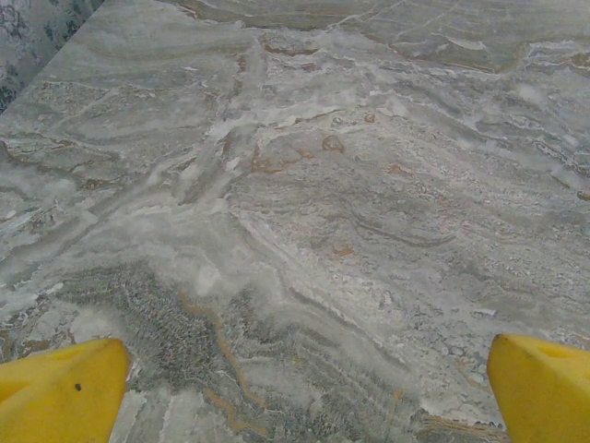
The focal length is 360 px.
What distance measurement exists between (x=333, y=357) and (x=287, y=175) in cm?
10.2

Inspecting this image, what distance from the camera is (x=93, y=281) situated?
0.169 meters

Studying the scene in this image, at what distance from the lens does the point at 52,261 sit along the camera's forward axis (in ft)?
0.580

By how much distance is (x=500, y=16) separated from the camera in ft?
0.984

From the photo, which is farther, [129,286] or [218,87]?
[218,87]

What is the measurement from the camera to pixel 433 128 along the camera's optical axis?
22.6 centimetres

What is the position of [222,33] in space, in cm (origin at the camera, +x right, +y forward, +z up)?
(-6.0, 30.5, 15.9)

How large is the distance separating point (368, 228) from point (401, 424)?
0.286 feet

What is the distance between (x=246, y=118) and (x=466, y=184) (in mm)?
140

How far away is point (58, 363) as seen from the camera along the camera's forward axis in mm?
77

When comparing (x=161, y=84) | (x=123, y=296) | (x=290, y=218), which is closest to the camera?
(x=123, y=296)

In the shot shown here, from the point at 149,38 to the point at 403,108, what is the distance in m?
0.222

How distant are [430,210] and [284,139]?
9.6 cm

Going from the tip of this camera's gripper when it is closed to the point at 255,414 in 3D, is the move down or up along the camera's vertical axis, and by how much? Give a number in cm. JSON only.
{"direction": "down", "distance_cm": 3.8}

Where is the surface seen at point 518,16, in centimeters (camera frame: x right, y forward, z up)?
(18.8, 29.8, 17.1)

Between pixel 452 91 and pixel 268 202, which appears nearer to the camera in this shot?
pixel 268 202

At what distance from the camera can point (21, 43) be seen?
31.4 centimetres

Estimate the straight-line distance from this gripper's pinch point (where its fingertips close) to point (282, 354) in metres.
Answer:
0.058

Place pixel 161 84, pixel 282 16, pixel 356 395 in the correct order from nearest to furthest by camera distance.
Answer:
pixel 356 395 → pixel 161 84 → pixel 282 16

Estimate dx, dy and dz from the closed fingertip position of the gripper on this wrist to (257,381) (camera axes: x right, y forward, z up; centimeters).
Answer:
(-1.6, 4.8, -2.8)

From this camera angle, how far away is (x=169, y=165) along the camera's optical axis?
0.702 feet

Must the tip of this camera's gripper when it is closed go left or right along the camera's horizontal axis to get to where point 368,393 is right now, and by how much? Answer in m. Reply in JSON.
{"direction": "right", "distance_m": 0.027}

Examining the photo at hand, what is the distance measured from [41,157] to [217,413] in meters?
0.191

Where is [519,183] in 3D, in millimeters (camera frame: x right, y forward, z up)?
(125, 197, 21)

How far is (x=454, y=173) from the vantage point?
0.203m

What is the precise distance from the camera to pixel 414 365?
143 mm

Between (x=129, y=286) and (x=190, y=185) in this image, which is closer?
(x=129, y=286)
